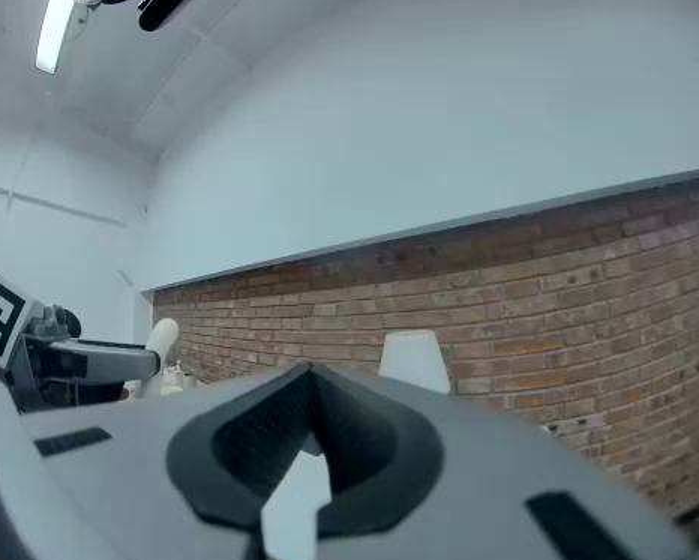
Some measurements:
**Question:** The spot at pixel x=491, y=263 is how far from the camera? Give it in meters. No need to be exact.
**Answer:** 0.70 meters.

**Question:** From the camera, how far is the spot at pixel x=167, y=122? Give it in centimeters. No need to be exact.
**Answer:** 149 centimeters.

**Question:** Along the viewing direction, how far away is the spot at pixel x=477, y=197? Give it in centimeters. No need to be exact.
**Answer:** 61 centimeters.

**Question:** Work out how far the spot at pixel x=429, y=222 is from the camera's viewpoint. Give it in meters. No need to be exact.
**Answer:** 0.66 meters.

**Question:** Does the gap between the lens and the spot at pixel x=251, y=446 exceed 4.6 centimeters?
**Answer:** Yes.

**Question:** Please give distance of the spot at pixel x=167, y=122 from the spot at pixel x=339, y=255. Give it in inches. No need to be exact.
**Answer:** 90 inches.

